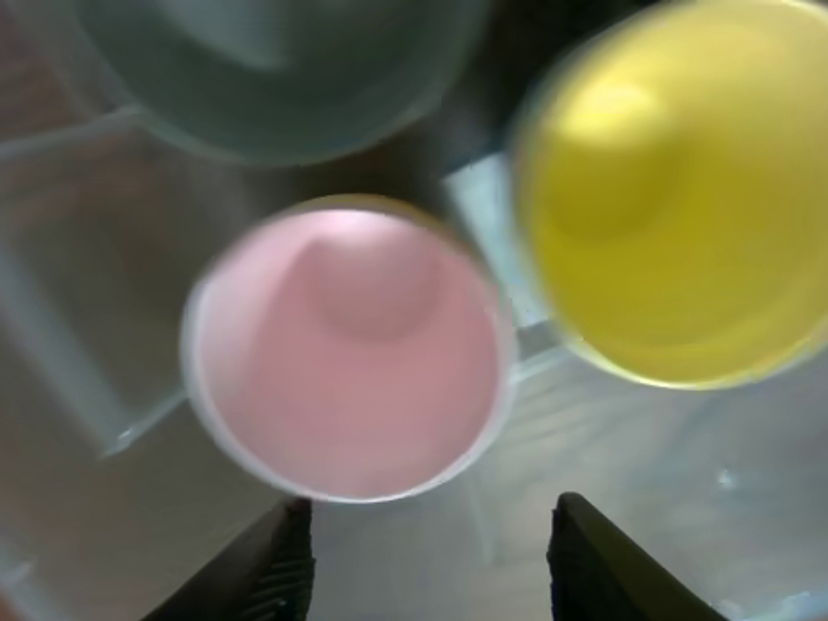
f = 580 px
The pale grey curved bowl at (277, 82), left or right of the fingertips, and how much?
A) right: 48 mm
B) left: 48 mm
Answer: B
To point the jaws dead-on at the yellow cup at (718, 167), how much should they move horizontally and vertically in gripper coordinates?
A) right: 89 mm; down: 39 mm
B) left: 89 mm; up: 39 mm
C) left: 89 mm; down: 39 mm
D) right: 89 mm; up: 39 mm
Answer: D
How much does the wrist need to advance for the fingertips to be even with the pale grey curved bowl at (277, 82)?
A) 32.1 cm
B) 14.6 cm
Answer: B
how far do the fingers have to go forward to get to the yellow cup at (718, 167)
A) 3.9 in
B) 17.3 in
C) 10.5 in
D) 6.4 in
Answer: A
